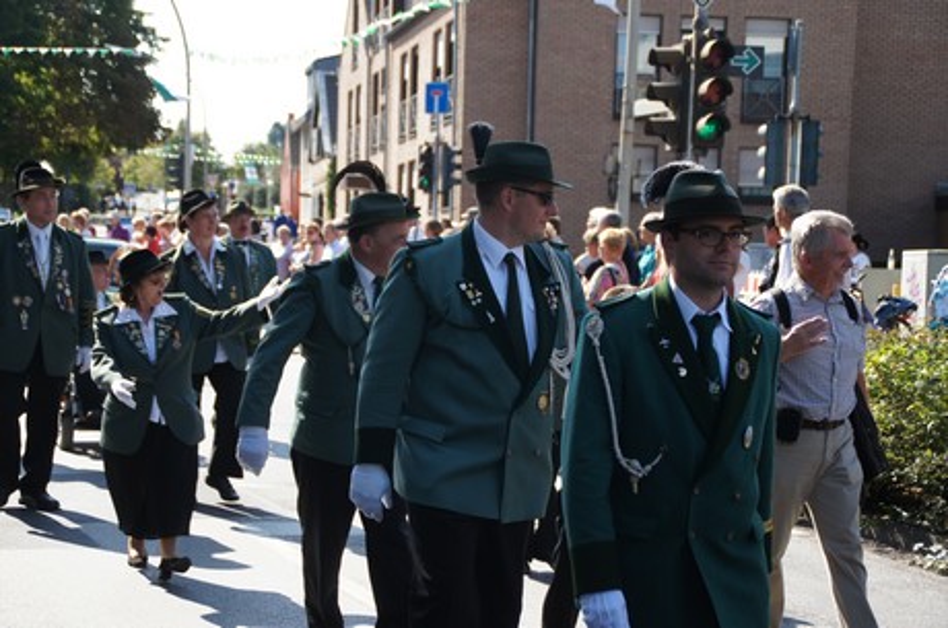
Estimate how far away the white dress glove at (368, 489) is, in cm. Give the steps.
Endpoints: (375, 464), (375, 521)
True size ≈ 16.5 cm
Size in the image = 521 − 464 = 57 px
Focal length ≈ 1970 px
Distance = focal length × true size / size in the image = 1970 × 16.5 / 57 = 570.3 cm
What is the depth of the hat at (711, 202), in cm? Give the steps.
Endpoints: (647, 227), (761, 219)
True size ≈ 26.6 cm
Size in the image = √((761 − 647)² + (227 − 219)²) = 114 px
Distance = focal length × true size / size in the image = 1970 × 26.6 / 114 = 459.7 cm
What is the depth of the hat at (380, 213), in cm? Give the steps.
Endpoints: (342, 224), (418, 209)
True size ≈ 28.2 cm
Size in the image = √((418 − 342)² + (224 − 209)²) = 77 px
Distance = focal length × true size / size in the image = 1970 × 28.2 / 77 = 721.5 cm
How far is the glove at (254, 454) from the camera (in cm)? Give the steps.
Endpoints: (253, 426), (253, 474)
True size ≈ 17.4 cm
Size in the image = 474 − 426 = 48 px
Distance = focal length × true size / size in the image = 1970 × 17.4 / 48 = 714.1 cm
